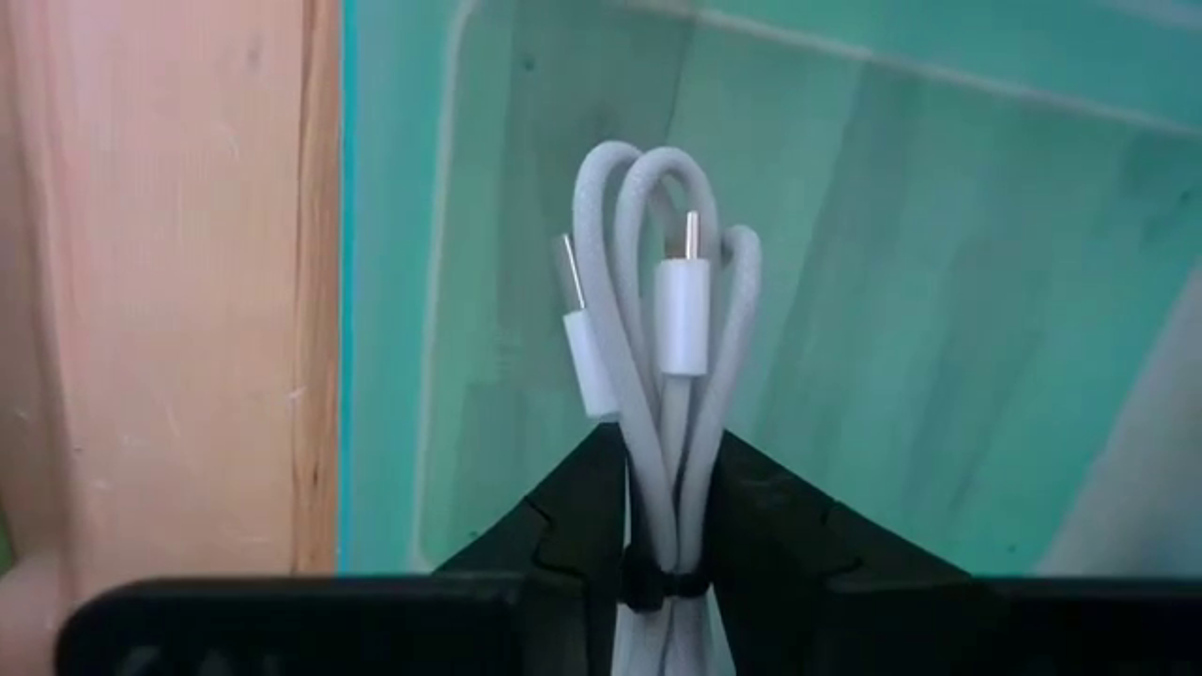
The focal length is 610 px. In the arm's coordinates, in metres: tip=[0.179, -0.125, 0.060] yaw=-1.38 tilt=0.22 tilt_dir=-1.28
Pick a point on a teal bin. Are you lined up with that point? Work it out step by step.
Teal bin: pixel (945, 143)
Going straight down, the gripper lands at: (591, 338)
Gap right in the image ≈ 0.101 m
Gap up in the image ≈ 0.053 m
Image right, in the arm's axes = (cos(yaw), sin(yaw)) = (cos(-1.38), sin(-1.38)) = (0.190, -0.982)
Image up, in the arm's axes = (-sin(yaw), cos(yaw)) = (0.982, 0.190)
Move = gap right · image right + gap up · image up = 0.101 · (0.190, -0.982) + 0.053 · (0.982, 0.190) = (0.071, -0.089) m
Goal = tip + move = (0.179, -0.125) + (0.071, -0.089) = (0.250, -0.214) m
Distance to move = √(0.071² + (-0.089)²) = 0.114 m
Lined up (within 0.02 m)? 0.114 ≥ 0.02, so no
